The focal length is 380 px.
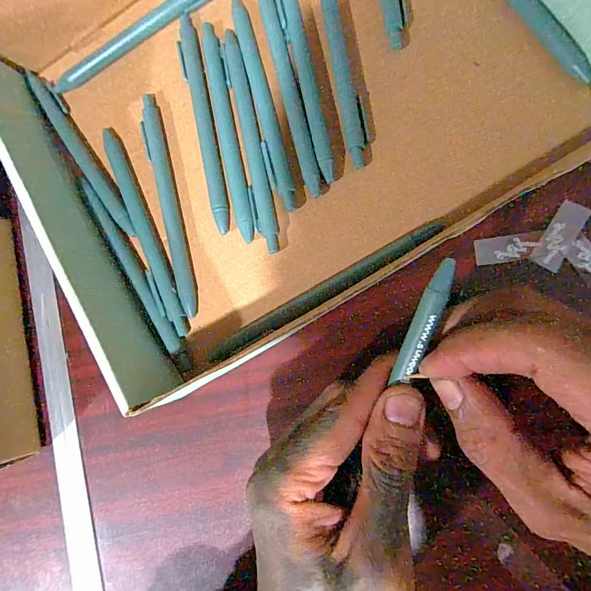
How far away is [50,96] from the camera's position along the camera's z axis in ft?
0.845

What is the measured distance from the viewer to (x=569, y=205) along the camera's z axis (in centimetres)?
20.5

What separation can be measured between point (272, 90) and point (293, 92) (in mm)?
14

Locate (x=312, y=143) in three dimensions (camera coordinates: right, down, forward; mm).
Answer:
(10, -90, 225)

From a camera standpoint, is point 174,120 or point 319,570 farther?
point 174,120

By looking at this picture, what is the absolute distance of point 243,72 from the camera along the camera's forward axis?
0.777 ft

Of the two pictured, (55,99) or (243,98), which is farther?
(55,99)

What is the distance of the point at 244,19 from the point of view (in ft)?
0.789

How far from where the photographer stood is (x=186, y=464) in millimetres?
232

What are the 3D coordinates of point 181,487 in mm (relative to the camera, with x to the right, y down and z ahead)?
(-70, 117, 231)

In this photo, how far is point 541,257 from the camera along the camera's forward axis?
0.207 metres

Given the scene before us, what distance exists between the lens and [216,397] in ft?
0.761

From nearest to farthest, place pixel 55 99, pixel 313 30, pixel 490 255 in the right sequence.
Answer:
1. pixel 490 255
2. pixel 313 30
3. pixel 55 99

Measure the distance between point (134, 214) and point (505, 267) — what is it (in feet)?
0.731

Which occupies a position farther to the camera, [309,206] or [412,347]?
[309,206]

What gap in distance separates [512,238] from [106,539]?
0.298 m

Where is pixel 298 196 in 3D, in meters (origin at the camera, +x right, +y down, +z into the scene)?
(0.002, -0.059, 0.225)

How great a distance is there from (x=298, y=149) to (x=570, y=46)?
0.156m

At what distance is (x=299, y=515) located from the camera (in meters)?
0.149

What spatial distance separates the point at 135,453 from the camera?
23.6cm

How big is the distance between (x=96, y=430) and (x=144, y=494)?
0.050 m

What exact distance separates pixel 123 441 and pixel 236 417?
0.075 metres

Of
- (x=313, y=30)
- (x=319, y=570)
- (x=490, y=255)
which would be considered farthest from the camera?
(x=313, y=30)
